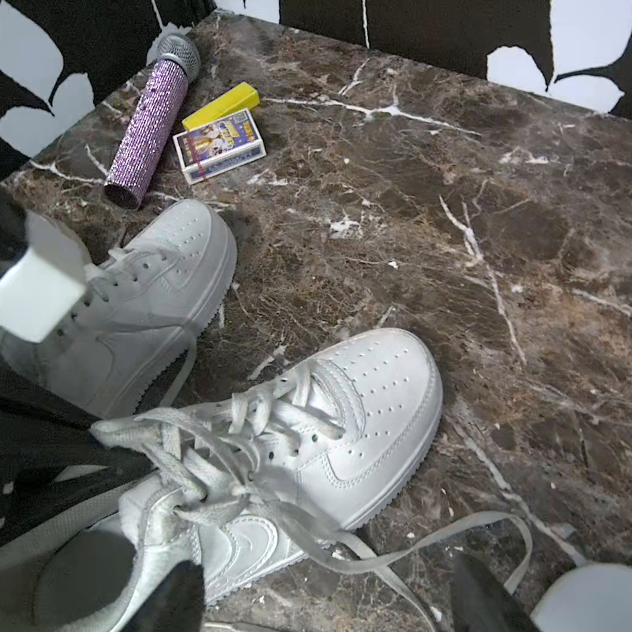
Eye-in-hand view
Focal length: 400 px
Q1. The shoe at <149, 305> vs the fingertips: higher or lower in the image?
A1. In the image, the shoe at <149, 305> appears higher than the fingertips.

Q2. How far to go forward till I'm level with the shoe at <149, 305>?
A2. 20 centimetres from the fingertips.

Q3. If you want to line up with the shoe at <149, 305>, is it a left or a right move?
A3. I'd say left.

